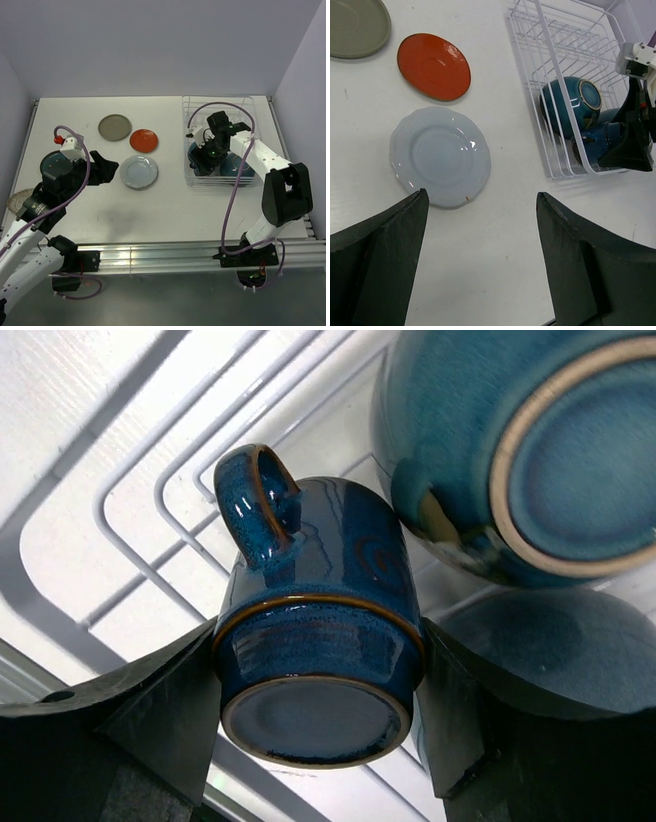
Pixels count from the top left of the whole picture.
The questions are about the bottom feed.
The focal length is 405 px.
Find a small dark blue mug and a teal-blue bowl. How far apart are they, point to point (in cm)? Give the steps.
Small dark blue mug: pixel (318, 638), depth ~ 10.0 cm
Teal-blue bowl: pixel (514, 443), depth ~ 10.1 cm
Difference in the image plane ~ 6.9 cm
Depth difference = 10.1 - 10.0 = 0.1 cm
Total distance = sqrt(difference in the image plane**2 + depth difference**2) = sqrt(6.9**2 + 0.1**2) = 6.9 cm
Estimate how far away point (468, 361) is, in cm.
10.6
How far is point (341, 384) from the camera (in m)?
0.182
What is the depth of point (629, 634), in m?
0.175
